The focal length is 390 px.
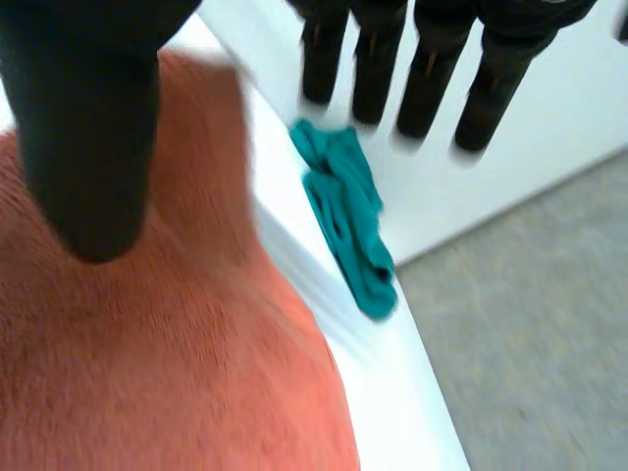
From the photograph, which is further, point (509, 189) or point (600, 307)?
point (509, 189)

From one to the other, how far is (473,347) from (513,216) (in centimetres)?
28.8

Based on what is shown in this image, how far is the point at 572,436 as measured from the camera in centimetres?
50.5

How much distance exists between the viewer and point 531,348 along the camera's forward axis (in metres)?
0.600

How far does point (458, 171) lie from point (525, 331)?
299 millimetres

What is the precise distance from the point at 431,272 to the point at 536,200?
0.815ft

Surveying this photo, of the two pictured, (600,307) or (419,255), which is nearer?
(600,307)

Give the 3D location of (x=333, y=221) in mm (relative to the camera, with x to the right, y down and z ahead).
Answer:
(28, -14, 487)

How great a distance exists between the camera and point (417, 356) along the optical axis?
0.601 metres

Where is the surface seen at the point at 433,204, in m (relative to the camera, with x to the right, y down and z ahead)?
(0.240, -0.054, 0.758)

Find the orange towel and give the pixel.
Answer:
(147,374)

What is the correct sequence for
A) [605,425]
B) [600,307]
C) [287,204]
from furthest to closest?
[600,307], [605,425], [287,204]

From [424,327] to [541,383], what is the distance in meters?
0.212

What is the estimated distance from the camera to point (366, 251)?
0.442 m

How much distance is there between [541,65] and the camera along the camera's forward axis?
0.598 metres

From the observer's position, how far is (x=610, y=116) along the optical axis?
2.202ft

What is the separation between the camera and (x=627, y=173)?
27.13 inches

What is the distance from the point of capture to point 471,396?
23.86 inches
